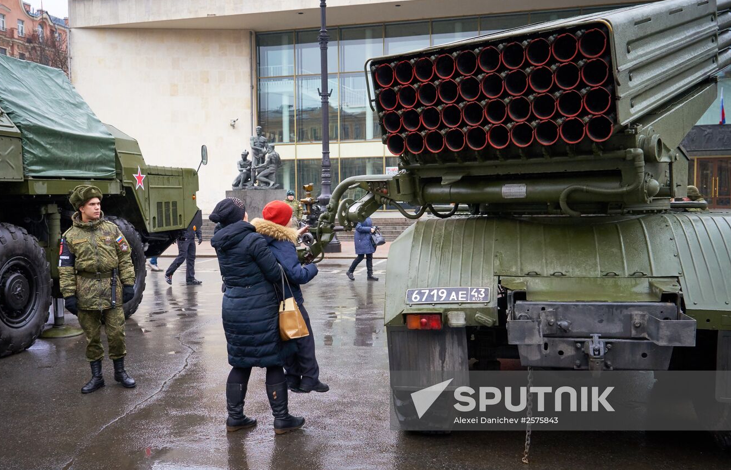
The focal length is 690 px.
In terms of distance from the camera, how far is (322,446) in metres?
4.77

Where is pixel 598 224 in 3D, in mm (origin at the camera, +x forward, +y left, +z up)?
(4820, -1629, 73)

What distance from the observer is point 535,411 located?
17.2 feet

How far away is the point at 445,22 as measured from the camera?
32374 mm

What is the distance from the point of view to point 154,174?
1091 cm

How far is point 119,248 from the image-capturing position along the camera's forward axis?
643cm

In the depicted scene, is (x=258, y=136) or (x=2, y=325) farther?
(x=258, y=136)

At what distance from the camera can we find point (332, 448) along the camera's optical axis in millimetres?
4716

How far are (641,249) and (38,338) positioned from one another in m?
7.23

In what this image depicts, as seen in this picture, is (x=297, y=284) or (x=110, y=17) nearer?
(x=297, y=284)

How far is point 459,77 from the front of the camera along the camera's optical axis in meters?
4.37

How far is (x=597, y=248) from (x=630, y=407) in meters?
1.65

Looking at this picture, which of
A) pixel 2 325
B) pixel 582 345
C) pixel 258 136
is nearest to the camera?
pixel 582 345

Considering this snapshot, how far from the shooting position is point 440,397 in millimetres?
4696

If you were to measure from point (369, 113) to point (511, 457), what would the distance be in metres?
29.8

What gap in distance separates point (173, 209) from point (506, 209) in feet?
25.1

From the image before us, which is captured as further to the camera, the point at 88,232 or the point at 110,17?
the point at 110,17

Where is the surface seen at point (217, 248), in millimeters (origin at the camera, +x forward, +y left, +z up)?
(4964, 1069, -96)

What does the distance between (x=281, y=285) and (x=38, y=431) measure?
7.07 feet

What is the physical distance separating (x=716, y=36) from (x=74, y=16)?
35.0 meters

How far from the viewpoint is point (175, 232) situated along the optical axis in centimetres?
1198

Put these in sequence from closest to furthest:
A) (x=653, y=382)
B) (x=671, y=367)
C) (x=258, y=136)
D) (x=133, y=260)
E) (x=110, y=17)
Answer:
(x=671, y=367) → (x=653, y=382) → (x=133, y=260) → (x=258, y=136) → (x=110, y=17)

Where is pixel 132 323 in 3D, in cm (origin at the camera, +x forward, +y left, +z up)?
(978, 331, -126)
